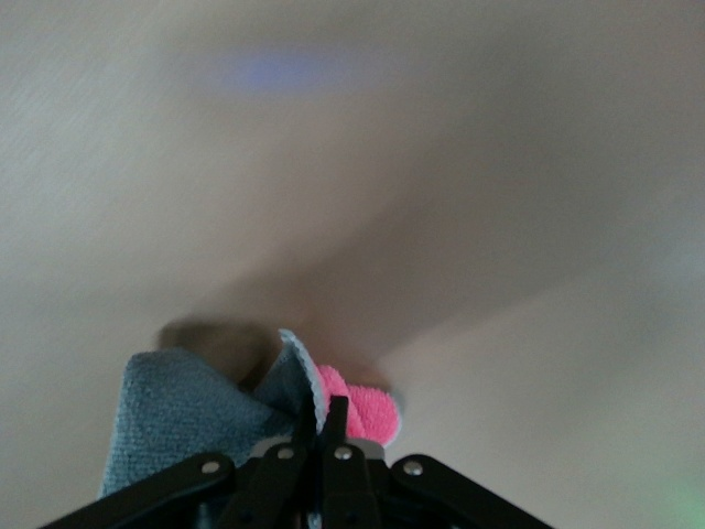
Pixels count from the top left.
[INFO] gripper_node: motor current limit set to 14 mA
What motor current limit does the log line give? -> The log line gives a motor current limit of 14 mA.
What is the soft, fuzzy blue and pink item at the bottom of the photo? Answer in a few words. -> A cloth.
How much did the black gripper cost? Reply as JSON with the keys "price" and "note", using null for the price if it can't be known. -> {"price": null, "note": "The photo doesn't show what the gripper cost."}
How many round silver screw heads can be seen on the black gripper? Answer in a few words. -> Four screw heads.
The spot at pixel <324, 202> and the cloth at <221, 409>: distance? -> 8.1cm.
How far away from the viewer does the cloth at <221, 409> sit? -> 14.4cm.
